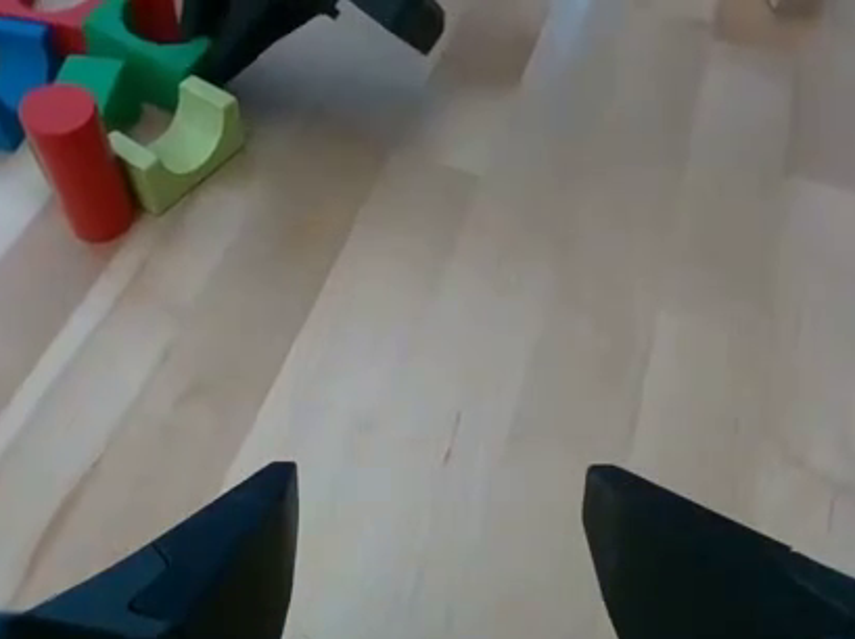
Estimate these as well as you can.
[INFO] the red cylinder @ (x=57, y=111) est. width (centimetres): 3
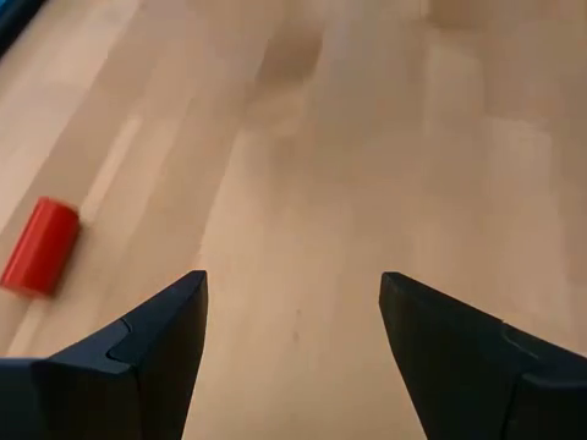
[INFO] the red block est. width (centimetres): 3
